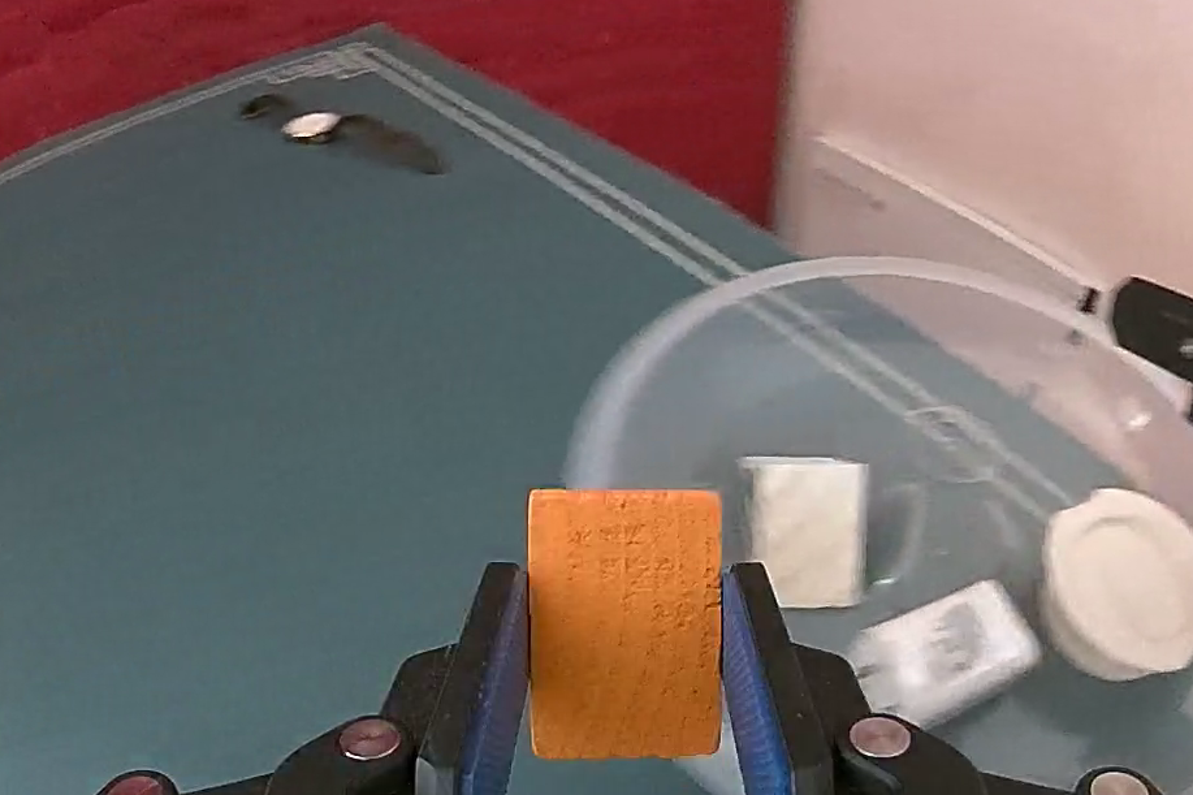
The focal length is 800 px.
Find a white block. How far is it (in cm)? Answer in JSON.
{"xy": [805, 551], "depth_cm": 21.4}
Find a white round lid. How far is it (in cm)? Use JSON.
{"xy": [1131, 603], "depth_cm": 19.3}
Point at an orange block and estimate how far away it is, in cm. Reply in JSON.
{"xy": [626, 622], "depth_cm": 11.5}
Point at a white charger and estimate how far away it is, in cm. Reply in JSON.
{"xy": [949, 651], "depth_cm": 18.2}
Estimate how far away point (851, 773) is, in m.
0.076
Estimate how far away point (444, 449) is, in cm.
26.1
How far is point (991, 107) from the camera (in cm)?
74.2
